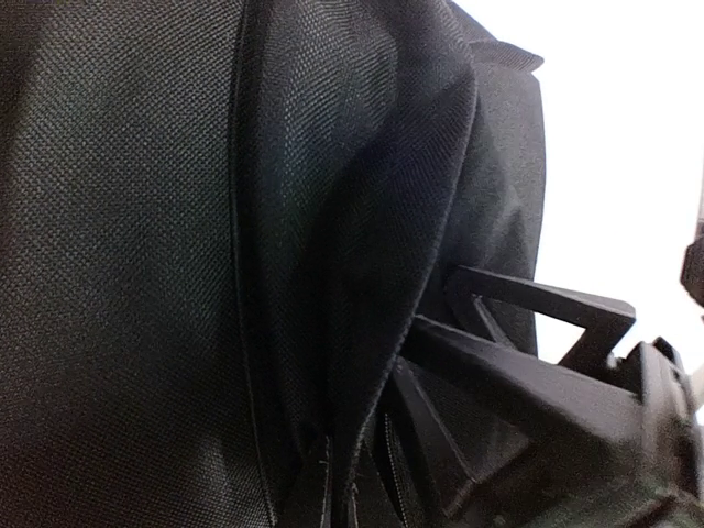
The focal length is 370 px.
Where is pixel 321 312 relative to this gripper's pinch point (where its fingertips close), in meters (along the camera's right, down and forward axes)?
(-0.006, -0.037, 0.004)

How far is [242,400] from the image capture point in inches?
3.19

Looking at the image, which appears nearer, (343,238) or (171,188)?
(171,188)

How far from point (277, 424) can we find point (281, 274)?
38 mm

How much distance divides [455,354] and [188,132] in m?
0.08

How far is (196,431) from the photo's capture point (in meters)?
0.07

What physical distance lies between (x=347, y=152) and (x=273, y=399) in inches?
2.63

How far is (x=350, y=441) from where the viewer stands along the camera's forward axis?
3.23 inches

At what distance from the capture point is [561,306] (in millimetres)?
115

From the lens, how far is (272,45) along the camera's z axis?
2.99 inches

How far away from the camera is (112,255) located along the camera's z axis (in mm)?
62

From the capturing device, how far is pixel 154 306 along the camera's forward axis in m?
0.07

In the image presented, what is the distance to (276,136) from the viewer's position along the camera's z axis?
3.20 inches

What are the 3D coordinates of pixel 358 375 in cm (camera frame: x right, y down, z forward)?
(0.4, 3.0, 9.0)

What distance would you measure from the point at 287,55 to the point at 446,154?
0.05 metres

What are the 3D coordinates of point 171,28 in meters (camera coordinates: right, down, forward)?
(-0.035, -0.047, 0.062)

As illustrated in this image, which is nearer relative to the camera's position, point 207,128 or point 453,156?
point 207,128

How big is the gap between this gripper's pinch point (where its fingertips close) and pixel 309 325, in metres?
0.04

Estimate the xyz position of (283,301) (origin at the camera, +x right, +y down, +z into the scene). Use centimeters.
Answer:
(-1.4, 1.1, 8.8)

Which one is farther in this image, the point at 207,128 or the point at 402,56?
the point at 402,56

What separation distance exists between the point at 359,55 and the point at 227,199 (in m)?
0.05

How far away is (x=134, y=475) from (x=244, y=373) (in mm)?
36

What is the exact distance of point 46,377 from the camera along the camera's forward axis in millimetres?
52

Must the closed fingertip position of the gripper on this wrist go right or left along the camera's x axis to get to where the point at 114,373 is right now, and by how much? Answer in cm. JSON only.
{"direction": "left", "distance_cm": 4.5}
